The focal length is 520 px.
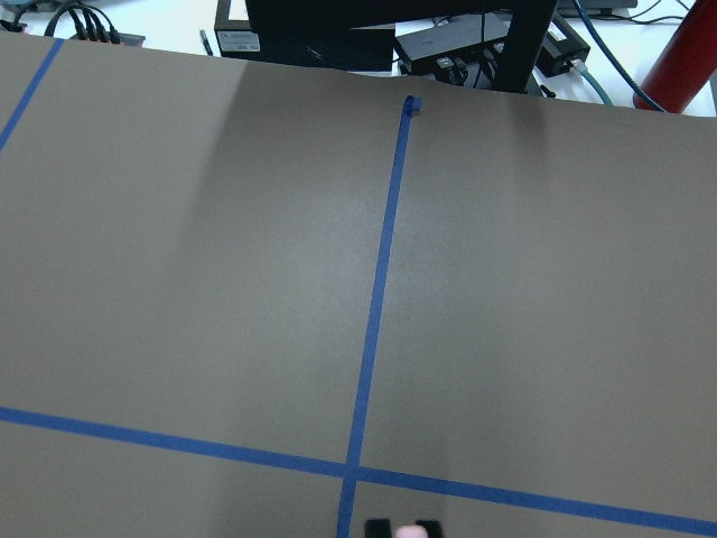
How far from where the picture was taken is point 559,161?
513 millimetres

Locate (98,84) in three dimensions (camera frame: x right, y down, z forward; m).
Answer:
(-0.280, -0.196, 0.554)

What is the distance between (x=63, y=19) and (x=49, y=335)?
529 millimetres

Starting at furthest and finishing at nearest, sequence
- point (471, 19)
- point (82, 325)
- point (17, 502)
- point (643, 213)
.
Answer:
point (471, 19) > point (643, 213) > point (82, 325) > point (17, 502)

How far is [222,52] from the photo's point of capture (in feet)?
2.19

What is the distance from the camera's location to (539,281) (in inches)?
17.99

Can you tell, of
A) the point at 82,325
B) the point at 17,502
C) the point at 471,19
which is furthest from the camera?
the point at 471,19

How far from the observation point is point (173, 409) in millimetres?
408

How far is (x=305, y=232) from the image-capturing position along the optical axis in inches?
18.81

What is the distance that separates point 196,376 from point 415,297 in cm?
19.3

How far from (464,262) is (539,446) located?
0.535 ft

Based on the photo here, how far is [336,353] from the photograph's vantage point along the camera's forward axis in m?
0.43

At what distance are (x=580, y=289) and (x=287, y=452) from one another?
28.3 centimetres

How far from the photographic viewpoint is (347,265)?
463mm

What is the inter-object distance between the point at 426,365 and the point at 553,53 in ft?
1.54

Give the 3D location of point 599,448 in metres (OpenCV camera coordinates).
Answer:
(0.184, 0.139, 0.397)

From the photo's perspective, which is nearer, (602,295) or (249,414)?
(249,414)

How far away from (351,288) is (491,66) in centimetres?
36.5

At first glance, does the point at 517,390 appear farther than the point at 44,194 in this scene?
No

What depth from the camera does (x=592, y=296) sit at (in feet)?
1.48

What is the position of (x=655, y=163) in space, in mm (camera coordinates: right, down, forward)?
(294, -104, 514)

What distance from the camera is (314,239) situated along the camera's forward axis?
47.4 centimetres

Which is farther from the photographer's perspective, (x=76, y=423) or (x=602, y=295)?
(x=602, y=295)
